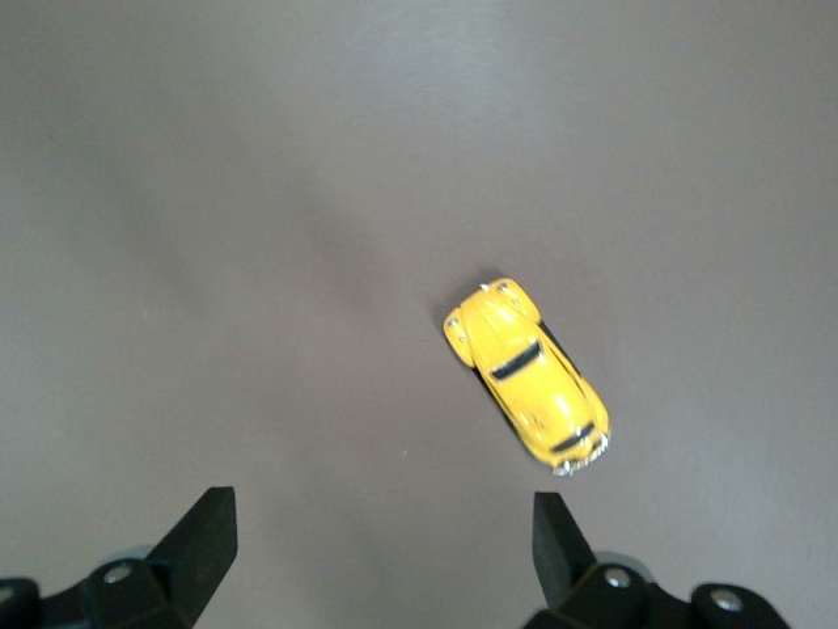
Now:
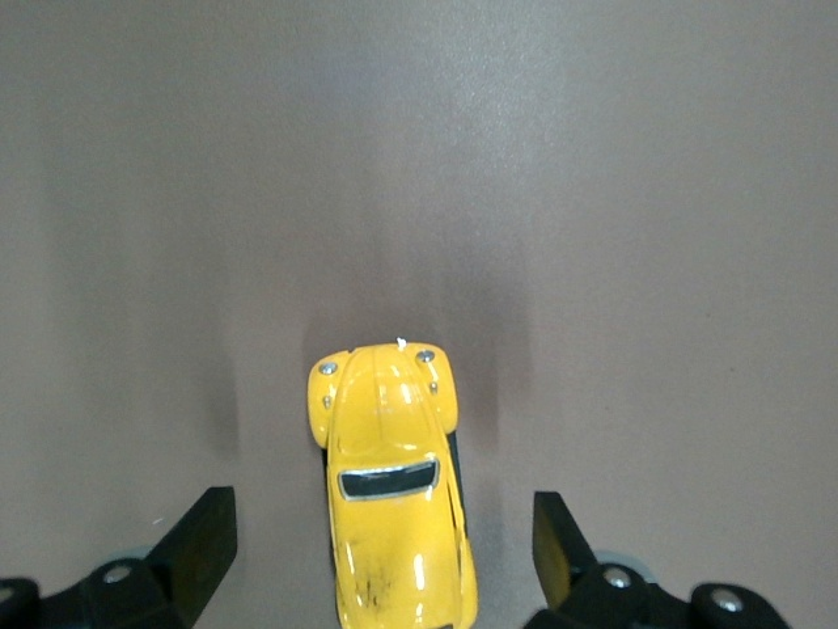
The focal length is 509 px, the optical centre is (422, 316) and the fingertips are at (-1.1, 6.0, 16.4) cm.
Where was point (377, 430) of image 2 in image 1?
[497, 340]
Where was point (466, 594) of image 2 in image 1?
[594, 403]
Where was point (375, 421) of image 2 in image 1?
[493, 336]
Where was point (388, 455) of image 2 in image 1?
[510, 350]
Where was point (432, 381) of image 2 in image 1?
[514, 299]
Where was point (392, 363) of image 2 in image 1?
[485, 301]
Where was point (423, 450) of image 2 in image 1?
[527, 338]
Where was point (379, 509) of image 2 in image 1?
[519, 378]
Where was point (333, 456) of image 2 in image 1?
[481, 366]
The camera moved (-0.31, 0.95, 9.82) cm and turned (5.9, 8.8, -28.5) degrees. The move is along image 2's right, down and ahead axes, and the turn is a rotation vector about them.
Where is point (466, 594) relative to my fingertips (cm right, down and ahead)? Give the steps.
Same point in image 1: (594, 403)
Lens distortion: small
Corrected for the turn = (594, 403) rotated by (-5.9, -8.8, 28.5) degrees = (443, 506)
Parallax in y = 506 - 594 = -88 px
Pixels from centre = 506 - 316 = 190 px
Depth = (focal length * move down - pixels from centre * move ahead) / parallax = (509 * 0.95 - 190 * 9.82) / (-88) = (483.55 - 1865.8) / (-88) = -1382.25 / (-88) = 15.7 cm
Right of the camera = (x - centre x) * depth / focal length = (466 - 422) * 15.7 / 509 = 1.4 cm
Down from the camera = (y - centre y) * depth / focal length = (594 - 316) * 15.7 / 509 = 8.6 cm
From the fingertips = (right, down, depth) - fingertips = (1.4, 8.6, 15.7) - (-1.1, 6.0, 16.4) = (2.5, 2.6, -0.7) cm
If I closed now, would that point be between the fingertips? no
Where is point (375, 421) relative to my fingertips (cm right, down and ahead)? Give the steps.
Same point in image 1: (493, 336)
Lens distortion: small
Corrected for the turn = (493, 336) rotated by (-5.9, -8.8, 28.5) degrees = (387, 399)
Parallax in y = 399 - 421 = -22 px
Pixels from centre = 399 - 316 = 83 px
Depth = (focal length * move down - pixels from centre * move ahead) / parallax = (509 * 0.95 - 83 * 9.82) / (-22) = (483.55 - 815.06) / (-22) = -331.51 / (-22) = 15.1 cm
Right of the camera = (x - centre x) * depth / focal length = (375 - 422) * 15.1 / 509 = -1.4 cm
Down from the camera = (y - centre y) * depth / focal length = (421 - 316) * 15.1 / 509 = 3.1 cm
From the fingertips = (right, down, depth) - fingertips = (-1.4, 3.1, 15.1) - (-1.1, 6.0, 16.4) = (-0.3, -2.9, -1.3) cm
If I closed now, would that point be between the fingertips? no
